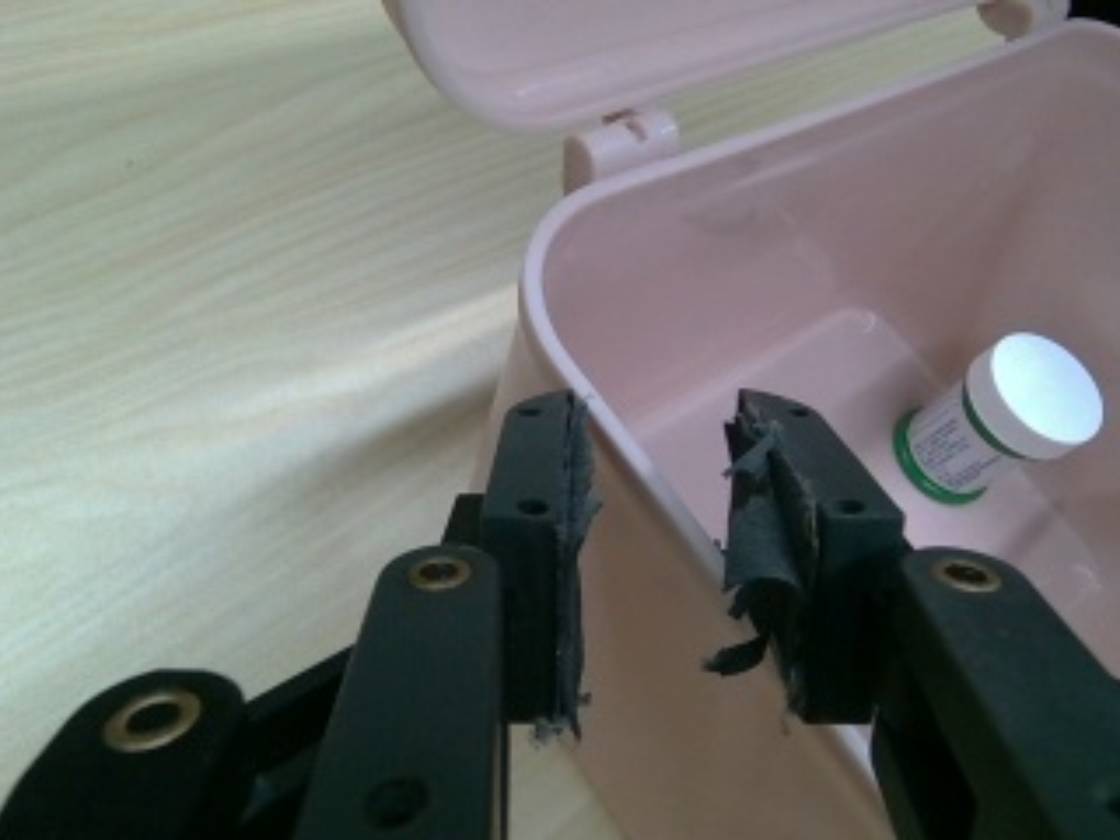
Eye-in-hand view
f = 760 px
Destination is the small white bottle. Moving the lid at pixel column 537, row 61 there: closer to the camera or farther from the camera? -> Farther.
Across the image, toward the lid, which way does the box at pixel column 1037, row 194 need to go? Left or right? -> Left.
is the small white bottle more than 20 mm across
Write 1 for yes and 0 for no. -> 1
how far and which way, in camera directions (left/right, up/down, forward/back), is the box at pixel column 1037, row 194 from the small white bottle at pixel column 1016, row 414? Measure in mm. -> Right: 15 mm; up: 72 mm; forward: 15 mm.
